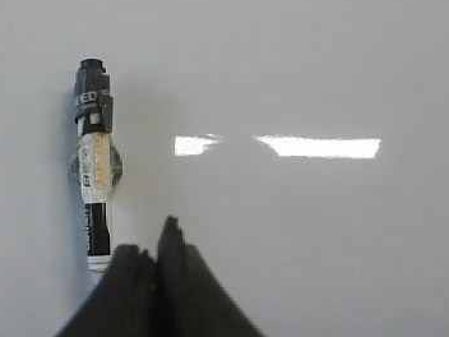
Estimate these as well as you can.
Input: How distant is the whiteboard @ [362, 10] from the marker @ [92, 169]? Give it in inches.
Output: about 7.5 inches
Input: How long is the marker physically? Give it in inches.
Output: about 4.8 inches
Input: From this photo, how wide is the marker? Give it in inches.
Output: about 0.7 inches
